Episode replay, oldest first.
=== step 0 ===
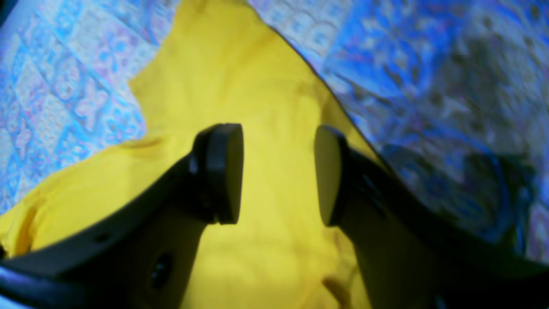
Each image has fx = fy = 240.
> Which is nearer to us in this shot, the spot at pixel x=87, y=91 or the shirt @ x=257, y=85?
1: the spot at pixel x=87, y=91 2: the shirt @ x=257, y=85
2
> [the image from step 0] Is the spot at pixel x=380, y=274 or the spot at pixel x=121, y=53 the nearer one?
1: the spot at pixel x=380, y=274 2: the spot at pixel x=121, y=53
1
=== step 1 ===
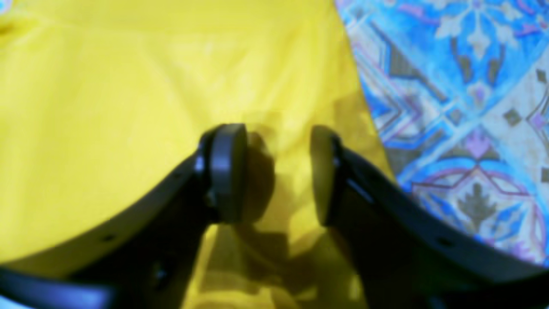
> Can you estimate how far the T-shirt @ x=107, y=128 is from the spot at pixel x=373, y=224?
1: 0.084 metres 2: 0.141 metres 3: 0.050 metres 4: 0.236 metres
2
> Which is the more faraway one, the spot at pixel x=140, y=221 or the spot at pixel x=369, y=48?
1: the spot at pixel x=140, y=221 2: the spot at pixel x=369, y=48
2
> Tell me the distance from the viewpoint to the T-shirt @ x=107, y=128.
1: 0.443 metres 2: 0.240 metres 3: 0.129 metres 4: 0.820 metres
3
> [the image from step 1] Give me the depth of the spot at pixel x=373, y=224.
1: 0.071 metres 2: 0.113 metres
1
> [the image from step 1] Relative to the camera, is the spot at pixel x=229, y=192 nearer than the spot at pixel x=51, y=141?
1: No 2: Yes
2
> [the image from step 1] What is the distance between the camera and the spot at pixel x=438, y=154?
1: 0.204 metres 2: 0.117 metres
2
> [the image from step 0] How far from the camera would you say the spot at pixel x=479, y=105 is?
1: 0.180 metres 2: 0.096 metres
1
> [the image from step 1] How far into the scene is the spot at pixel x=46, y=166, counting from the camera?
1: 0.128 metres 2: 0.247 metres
1
